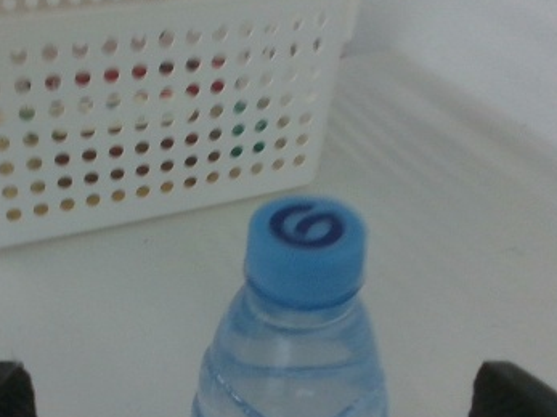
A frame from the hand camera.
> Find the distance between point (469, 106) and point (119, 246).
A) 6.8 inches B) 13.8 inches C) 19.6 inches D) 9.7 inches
B) 13.8 inches
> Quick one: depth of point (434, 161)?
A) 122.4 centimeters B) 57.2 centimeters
B) 57.2 centimeters
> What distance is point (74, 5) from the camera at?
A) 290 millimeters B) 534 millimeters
B) 534 millimeters
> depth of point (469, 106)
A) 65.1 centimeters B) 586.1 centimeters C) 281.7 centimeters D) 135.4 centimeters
A) 65.1 centimeters
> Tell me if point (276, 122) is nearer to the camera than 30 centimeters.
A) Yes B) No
B) No
